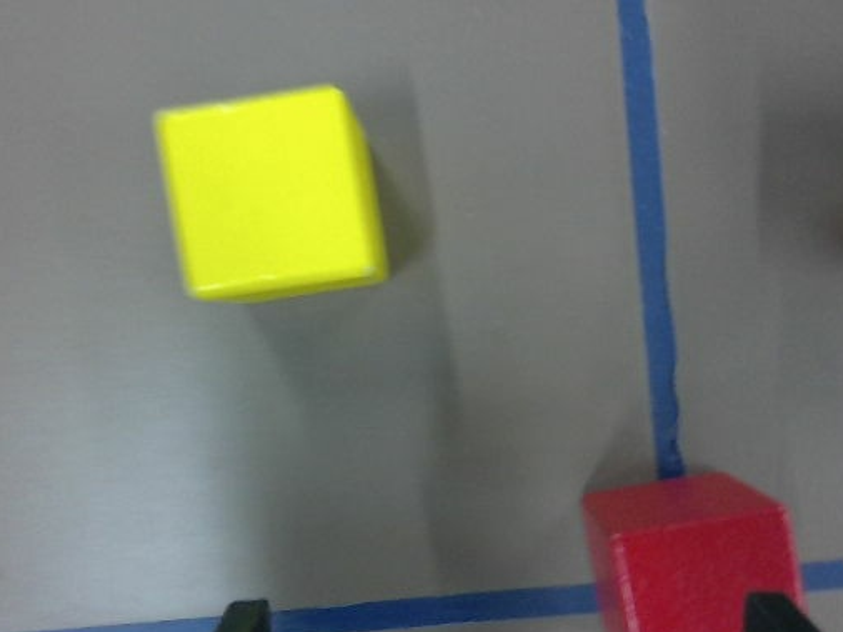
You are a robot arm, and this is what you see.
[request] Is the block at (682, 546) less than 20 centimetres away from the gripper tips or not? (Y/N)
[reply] Y
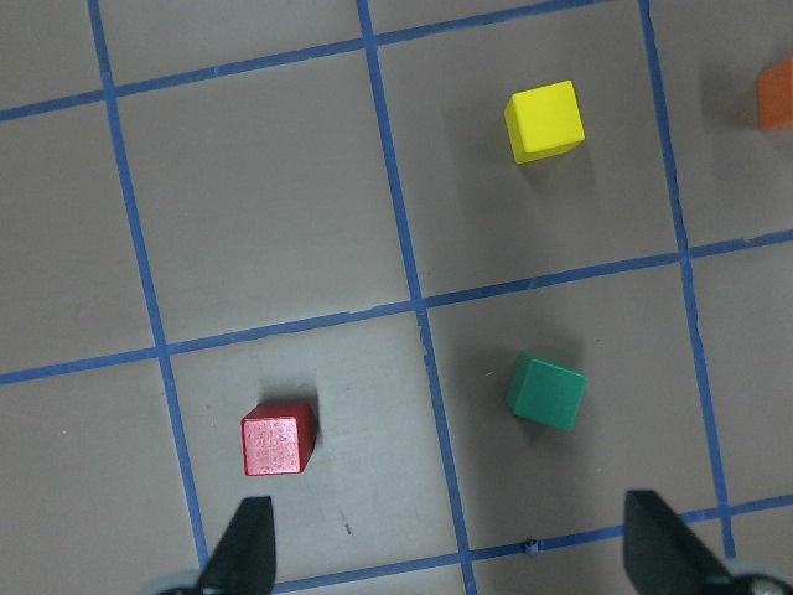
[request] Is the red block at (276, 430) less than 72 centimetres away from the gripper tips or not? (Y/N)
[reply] Y
